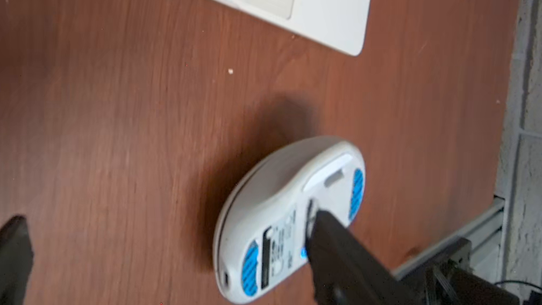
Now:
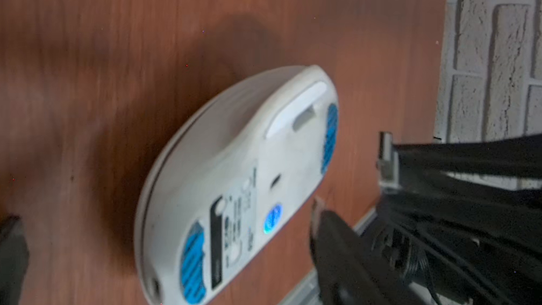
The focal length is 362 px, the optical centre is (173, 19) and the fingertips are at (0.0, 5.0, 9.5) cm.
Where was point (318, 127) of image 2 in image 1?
[346, 185]
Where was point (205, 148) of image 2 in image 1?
[261, 192]
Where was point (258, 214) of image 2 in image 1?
[296, 243]
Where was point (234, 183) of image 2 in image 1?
[279, 219]
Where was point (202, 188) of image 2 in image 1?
[259, 219]
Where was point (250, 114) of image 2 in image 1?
[293, 173]
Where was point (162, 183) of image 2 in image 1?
[233, 211]
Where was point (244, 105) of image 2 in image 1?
[289, 165]
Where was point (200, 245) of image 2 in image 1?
[255, 256]
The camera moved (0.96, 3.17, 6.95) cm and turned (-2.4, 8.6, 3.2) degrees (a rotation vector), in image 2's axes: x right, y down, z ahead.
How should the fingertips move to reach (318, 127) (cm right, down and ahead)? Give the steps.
Same point in image 1: (346, 185)
Lens distortion: small
Corrected for the turn = (346, 185) rotated by (2.4, -8.6, -3.2) degrees = (289, 150)
Parallax in x = 289 - 318 = -29 px
Pixels from centre = 289 - 173 = 116 px
Depth = (focal length · move right - pixels from centre · move ahead) / parallax = (362 · 0.96 - 116 · 6.95) / (-29) = (347.52 - 806.2) / (-29) = -458.68 / (-29) = 15.8 cm
Right of the camera ≈ 6.3 cm
Down from the camera ≈ 4.4 cm
From the fingertips = (right, down, depth) - fingertips = (6.3, 4.4, 15.8) - (0.0, 5.0, 9.5) = (6.3, -0.6, 6.3) cm
Between the fingers? no
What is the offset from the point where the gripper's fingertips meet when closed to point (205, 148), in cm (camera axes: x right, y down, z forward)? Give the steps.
Same point in image 1: (261, 192)
Lens distortion: small, but non-square pixels can throw off triangulation
Depth ≈ 11.7 cm
Right of the camera ≈ 1.0 cm
Down from the camera ≈ 3.9 cm
From the fingertips = (right, down, depth) - fingertips = (1.0, 3.9, 11.7) - (0.0, 5.0, 9.5) = (1.0, -1.1, 2.2) cm
Between the fingers? no
